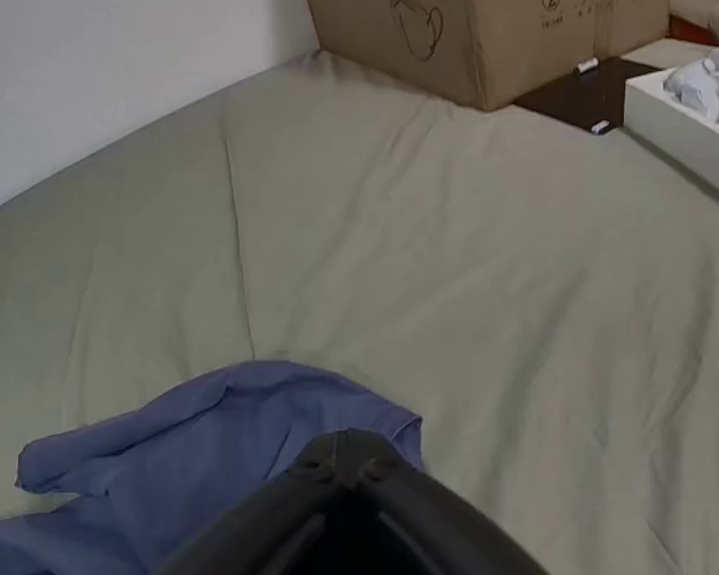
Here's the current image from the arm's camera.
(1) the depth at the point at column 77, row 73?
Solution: 0.836 m from the camera.
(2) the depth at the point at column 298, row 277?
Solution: 0.487 m from the camera.
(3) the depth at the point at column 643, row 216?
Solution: 0.442 m from the camera.
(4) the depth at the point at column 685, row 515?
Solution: 0.248 m from the camera.
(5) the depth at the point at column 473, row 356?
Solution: 0.377 m from the camera.
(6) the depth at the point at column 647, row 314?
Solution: 0.363 m from the camera.
